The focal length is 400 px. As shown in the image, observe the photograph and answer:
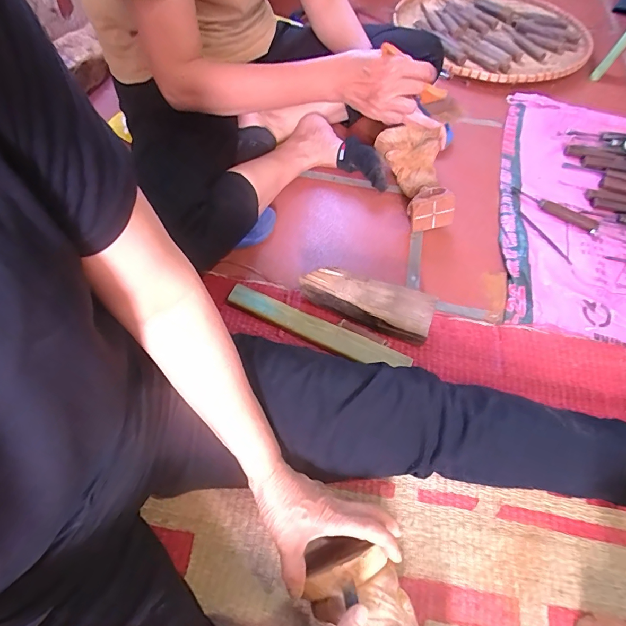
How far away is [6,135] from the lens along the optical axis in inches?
6.94

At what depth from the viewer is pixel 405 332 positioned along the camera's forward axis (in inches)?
22.45

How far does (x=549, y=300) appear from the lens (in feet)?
2.01

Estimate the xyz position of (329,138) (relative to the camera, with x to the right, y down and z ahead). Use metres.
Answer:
(0.031, -0.325, 0.735)

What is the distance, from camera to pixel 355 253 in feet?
2.24

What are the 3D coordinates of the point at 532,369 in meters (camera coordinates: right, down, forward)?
(0.315, 0.081, 0.568)

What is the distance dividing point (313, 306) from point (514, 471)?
34.0 cm

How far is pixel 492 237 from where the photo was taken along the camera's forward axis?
0.70m

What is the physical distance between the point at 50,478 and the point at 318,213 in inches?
22.37

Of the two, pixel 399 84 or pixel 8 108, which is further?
pixel 399 84

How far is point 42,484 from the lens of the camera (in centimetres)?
24.7

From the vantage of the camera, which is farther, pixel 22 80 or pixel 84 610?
pixel 84 610

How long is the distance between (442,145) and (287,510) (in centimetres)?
66.2

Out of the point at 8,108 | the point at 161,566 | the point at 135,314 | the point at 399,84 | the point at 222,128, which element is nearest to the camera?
the point at 8,108

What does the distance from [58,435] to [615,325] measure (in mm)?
712

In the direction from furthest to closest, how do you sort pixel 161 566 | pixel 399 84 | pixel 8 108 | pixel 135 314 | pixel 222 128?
1. pixel 222 128
2. pixel 399 84
3. pixel 161 566
4. pixel 135 314
5. pixel 8 108

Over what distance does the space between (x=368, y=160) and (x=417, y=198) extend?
0.12 meters

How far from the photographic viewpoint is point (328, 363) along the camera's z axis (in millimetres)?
451

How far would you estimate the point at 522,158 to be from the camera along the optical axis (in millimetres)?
800

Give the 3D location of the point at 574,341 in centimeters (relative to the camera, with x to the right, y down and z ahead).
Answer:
(38.9, 4.2, 58.6)

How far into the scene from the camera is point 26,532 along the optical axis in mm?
252

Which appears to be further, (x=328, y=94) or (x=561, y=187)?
(x=561, y=187)

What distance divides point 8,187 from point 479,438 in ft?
1.52
